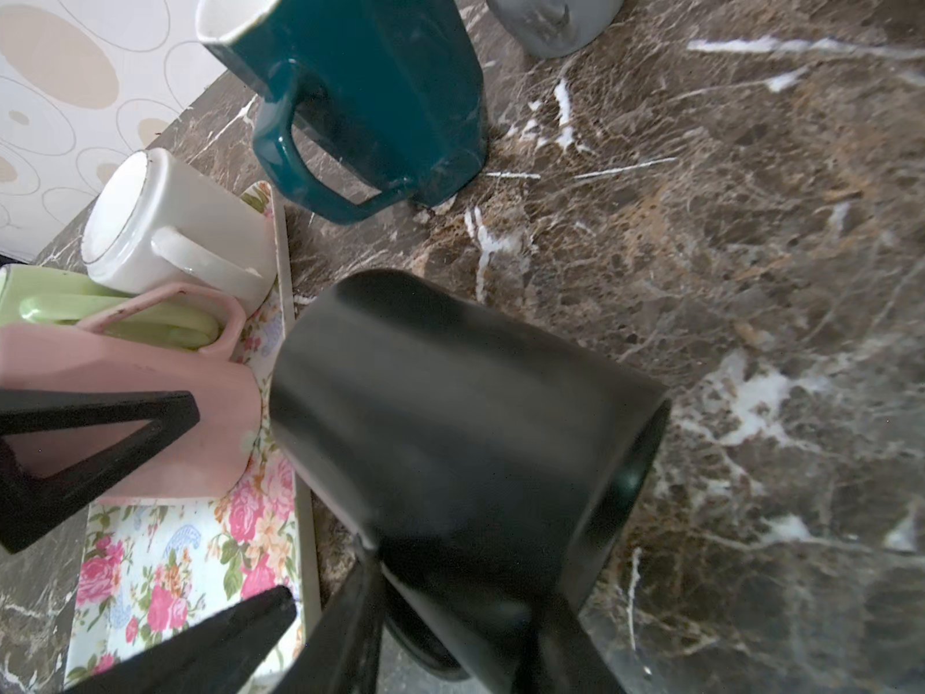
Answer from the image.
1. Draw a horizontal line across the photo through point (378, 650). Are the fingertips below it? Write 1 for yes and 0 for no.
0.
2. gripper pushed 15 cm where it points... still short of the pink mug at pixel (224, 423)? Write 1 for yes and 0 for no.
0
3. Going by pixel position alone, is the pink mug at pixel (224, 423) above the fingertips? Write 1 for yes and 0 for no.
1.
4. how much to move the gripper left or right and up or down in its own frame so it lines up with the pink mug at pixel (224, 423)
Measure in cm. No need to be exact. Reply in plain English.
To line the gripper up with the pink mug at pixel (224, 423) in its own frame, it should move 12 cm left and 4 cm down.
